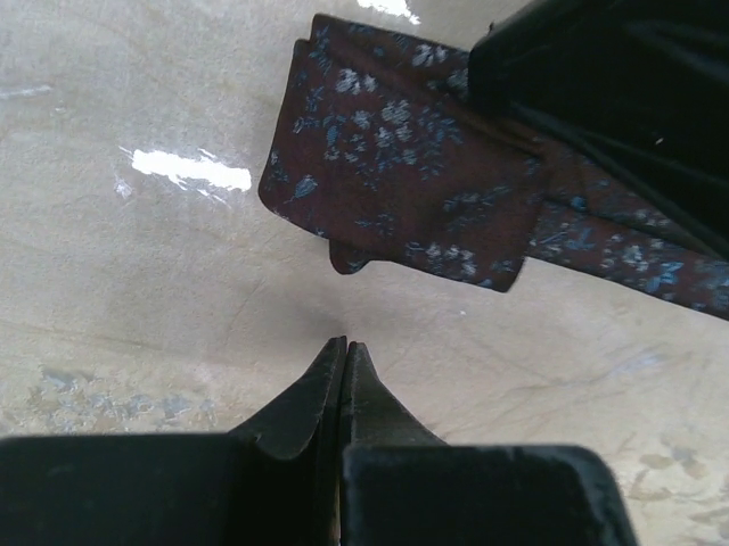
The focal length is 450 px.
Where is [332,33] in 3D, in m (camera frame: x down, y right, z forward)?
(-0.054, -0.009, 0.097)

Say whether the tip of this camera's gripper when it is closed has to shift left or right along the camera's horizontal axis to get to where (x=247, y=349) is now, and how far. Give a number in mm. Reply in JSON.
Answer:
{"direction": "left", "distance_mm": 36}

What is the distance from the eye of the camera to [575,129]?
85 mm

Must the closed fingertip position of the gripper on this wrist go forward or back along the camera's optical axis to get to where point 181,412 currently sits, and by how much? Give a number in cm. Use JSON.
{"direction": "forward", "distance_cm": 2.0}

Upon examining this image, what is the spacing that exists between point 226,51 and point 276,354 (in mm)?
99

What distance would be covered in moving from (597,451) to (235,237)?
185 mm

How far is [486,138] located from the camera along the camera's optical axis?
9.6cm

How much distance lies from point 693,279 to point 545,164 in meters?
0.094

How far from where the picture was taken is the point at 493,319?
0.164 m

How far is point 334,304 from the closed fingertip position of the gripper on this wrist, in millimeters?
17

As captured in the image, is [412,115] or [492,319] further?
[492,319]

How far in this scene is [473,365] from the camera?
0.173 metres

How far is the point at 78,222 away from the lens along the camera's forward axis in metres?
0.133

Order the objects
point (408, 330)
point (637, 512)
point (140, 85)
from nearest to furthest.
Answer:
point (140, 85)
point (408, 330)
point (637, 512)

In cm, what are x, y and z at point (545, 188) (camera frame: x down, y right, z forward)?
(-2.1, 4.2, 10.7)

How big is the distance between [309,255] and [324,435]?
3.12 inches

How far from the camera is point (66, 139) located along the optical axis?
123 mm

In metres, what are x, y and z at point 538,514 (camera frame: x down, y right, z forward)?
(0.016, 0.011, 0.030)

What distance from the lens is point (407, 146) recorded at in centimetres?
9.5

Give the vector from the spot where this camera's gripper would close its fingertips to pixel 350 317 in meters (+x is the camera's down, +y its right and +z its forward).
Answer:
(-0.010, 0.001, 0.010)

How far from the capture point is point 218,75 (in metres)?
0.120

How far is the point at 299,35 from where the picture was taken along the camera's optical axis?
11.8cm

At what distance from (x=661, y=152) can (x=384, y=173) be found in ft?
0.170

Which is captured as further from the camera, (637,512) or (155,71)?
(637,512)

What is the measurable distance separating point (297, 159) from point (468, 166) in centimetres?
3.8

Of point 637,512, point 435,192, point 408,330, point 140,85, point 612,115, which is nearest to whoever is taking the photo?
point 612,115

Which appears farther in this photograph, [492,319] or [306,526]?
[492,319]
